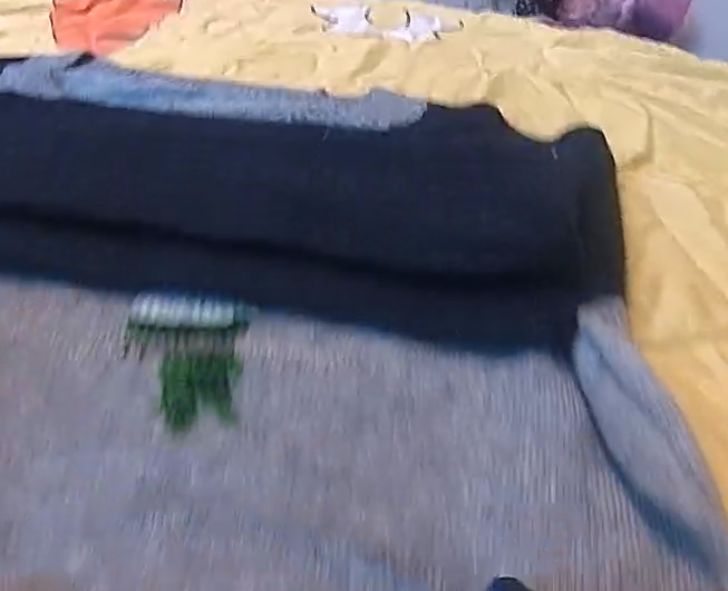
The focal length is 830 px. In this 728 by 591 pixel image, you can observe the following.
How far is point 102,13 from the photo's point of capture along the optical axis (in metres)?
0.521

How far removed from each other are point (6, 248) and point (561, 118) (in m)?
0.285

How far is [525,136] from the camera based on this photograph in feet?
1.256

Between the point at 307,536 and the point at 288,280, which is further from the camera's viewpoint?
the point at 288,280

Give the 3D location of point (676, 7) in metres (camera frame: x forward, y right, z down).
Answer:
(1.878, 0.786, -0.721)

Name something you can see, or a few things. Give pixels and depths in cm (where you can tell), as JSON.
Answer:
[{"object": "band", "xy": [159, 194]}, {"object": "sweater", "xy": [139, 492], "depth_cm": 16.5}]

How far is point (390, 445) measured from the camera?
187 millimetres

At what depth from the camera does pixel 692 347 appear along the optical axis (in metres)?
0.244

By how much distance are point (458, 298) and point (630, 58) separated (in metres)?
0.407

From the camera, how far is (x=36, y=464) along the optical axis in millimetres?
168

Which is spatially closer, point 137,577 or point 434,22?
point 137,577

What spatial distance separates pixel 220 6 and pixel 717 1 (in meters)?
1.937

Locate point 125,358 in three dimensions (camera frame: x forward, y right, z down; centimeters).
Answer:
(20.4, -6.0, 1.5)

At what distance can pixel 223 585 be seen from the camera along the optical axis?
14.7 cm

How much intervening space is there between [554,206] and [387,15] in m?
0.365

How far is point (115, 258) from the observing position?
0.783 feet

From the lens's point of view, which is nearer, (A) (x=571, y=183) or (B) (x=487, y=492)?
(B) (x=487, y=492)

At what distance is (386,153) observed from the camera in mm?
291
